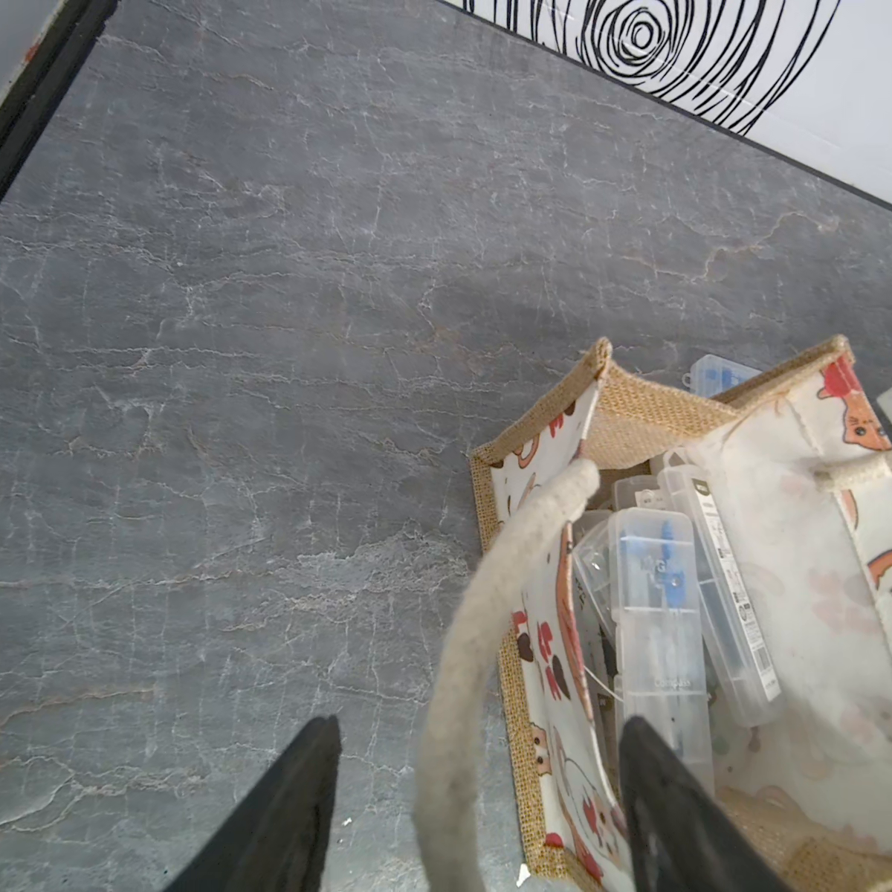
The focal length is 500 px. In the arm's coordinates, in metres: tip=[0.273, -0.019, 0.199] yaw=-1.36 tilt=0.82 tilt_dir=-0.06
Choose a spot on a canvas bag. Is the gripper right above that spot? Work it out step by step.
Canvas bag: pixel (852, 819)
Spot straight below the gripper: (383, 662)
Offset right in the picture ≈ 0.197 m
Offset up in the picture ≈ -0.059 m
Picture right, in the arm's axes = (cos(yaw), sin(yaw)) = (cos(-1.36), sin(-1.36)) = (0.209, -0.978)
Picture up, in the arm's axes = (-sin(yaw), cos(yaw)) = (0.978, 0.209)
Move = offset right · picture right + offset up · picture up = 0.197 · (0.209, -0.978) + (-0.059) · (0.978, 0.209) = (-0.017, -0.205) m
Goal = tip + move = (0.273, -0.019) + (-0.017, -0.205) = (0.256, -0.224) m
Distance to move = √((-0.017)² + (-0.205)²) = 0.206 m
Lined up (within 0.02 m)? 0.206 ≥ 0.02, so no
